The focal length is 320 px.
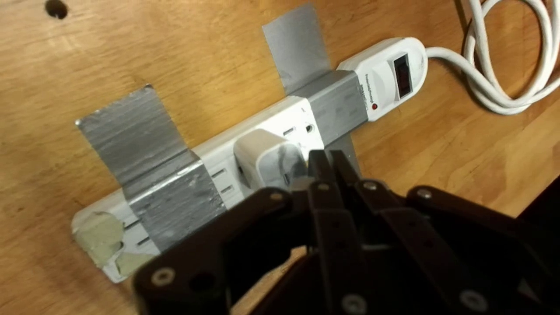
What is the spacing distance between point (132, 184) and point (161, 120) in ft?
0.142

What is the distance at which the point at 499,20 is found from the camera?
1.186 ft

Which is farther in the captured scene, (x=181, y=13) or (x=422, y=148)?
(x=422, y=148)

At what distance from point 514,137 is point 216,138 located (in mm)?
430

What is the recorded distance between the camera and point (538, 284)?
0.089 metres

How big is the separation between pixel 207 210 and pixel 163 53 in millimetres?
100

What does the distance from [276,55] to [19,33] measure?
0.147m

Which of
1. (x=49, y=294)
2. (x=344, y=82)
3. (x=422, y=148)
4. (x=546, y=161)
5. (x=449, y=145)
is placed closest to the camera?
(x=49, y=294)

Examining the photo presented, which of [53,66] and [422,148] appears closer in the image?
[53,66]

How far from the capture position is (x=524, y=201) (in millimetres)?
510

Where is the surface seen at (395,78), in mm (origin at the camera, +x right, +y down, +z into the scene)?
(91, -65, 255)

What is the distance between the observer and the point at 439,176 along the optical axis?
1.235 ft

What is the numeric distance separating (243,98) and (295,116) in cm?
4.0

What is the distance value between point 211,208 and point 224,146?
4.0cm

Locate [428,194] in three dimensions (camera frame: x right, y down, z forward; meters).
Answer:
(0.055, 0.013, 0.121)

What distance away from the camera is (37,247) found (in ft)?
0.601

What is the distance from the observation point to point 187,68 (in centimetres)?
20.4

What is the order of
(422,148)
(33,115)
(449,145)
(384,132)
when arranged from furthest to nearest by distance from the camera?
1. (449,145)
2. (422,148)
3. (384,132)
4. (33,115)

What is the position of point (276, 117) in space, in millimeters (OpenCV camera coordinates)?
(-4, -28, 216)

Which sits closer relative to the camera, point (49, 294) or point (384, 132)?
point (49, 294)

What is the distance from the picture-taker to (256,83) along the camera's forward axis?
230 mm

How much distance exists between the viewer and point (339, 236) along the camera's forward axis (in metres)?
0.091

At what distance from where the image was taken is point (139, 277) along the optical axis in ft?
0.264
